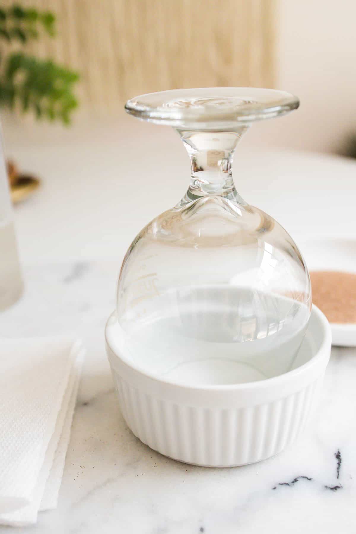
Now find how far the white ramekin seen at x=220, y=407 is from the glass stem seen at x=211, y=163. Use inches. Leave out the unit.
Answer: 4.2
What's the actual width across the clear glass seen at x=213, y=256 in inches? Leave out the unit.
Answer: 3.2
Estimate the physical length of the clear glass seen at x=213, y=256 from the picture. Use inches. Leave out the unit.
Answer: 5.3
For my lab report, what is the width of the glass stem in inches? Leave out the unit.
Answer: 0.7
